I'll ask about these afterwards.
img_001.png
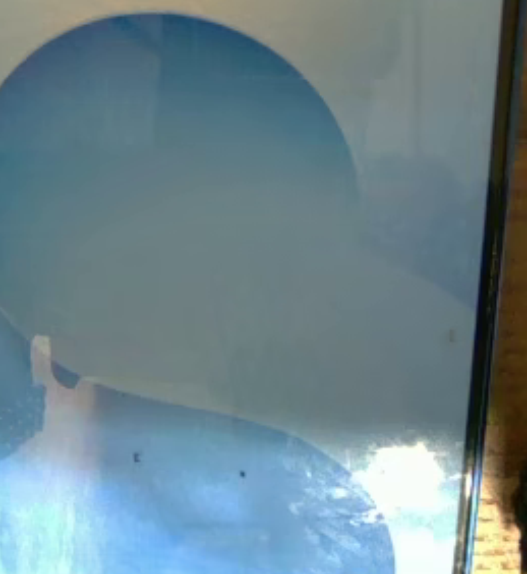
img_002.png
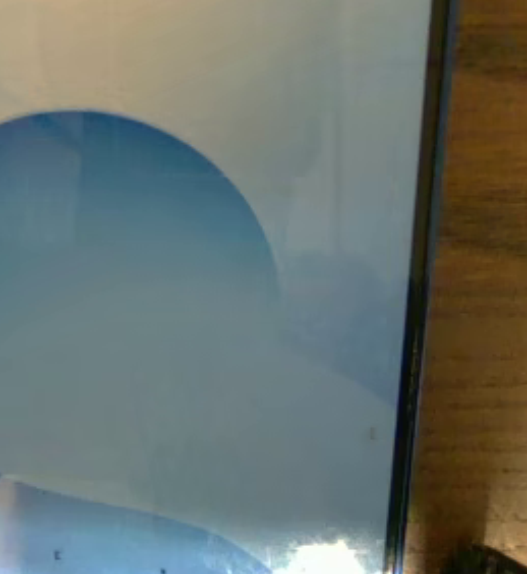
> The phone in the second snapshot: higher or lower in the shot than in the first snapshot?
lower
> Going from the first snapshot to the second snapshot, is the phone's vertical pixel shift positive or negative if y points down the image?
positive
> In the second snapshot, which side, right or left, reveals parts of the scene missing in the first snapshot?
right
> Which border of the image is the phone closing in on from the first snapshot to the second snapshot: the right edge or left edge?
left edge
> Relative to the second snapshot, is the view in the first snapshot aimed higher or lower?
lower
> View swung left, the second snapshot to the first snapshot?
yes
